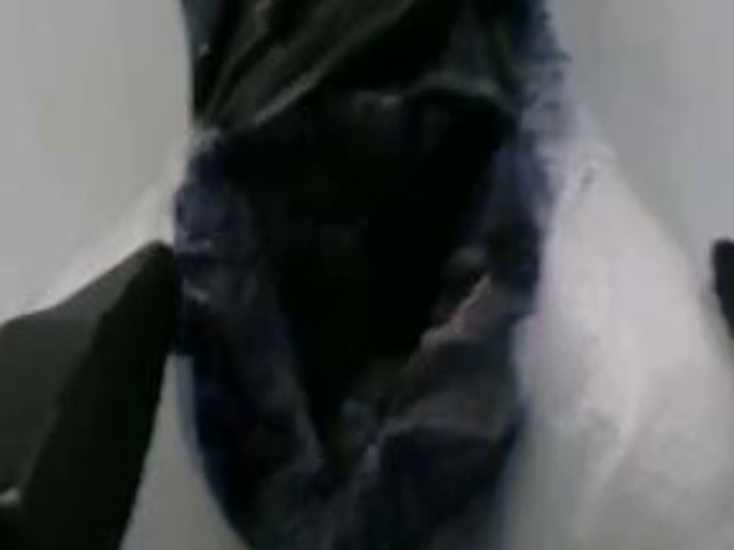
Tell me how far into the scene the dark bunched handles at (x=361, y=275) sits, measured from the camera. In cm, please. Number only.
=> 14.2
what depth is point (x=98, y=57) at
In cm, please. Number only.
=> 19.3
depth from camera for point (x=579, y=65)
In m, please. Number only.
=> 0.163
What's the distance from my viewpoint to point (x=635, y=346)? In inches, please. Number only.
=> 5.3
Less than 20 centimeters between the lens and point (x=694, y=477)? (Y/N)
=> Y
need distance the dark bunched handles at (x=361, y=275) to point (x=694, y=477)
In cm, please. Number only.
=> 5.8
